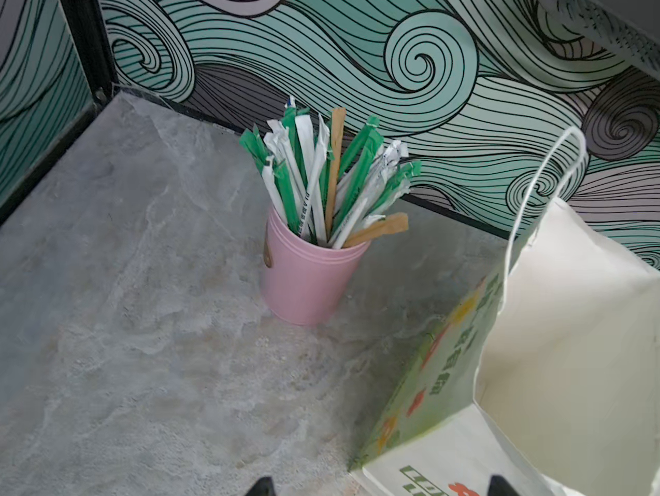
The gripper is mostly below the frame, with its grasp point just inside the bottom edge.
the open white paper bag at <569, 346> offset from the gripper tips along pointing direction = 22.6 cm
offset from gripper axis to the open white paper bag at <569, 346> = right 18.9 cm; down 12.0 cm
